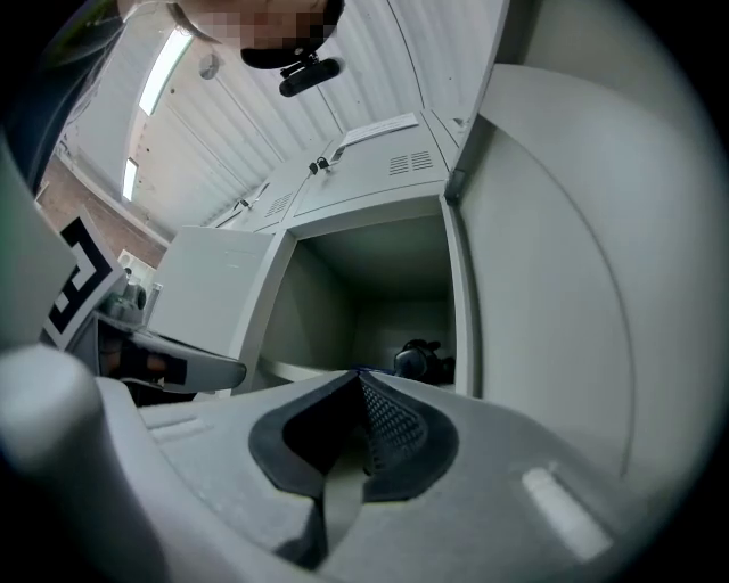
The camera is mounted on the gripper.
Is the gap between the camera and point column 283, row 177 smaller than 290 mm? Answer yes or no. No.
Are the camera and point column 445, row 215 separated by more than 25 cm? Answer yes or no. No.
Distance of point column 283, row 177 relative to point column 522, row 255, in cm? Looks like 59.6 cm.
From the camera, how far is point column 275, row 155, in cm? I'd estimate 139.7 cm.
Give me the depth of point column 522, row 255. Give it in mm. I'd estimate 78 mm.
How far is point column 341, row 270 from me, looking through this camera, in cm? Estimated at 43.1 cm.
